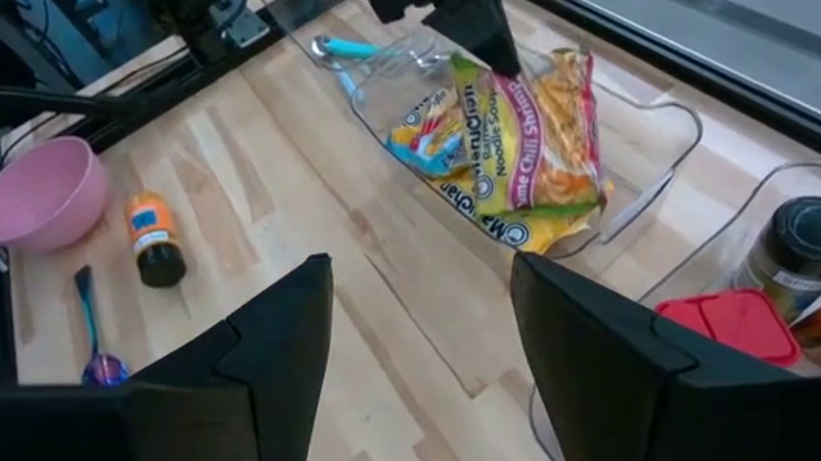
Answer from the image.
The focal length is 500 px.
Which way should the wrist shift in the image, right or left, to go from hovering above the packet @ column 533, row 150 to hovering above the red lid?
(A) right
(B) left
A
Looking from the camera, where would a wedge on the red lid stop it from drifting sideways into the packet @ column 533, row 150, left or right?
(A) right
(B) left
B
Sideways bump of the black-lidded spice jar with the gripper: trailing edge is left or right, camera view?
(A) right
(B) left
B
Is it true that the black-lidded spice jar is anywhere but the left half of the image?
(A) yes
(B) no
A
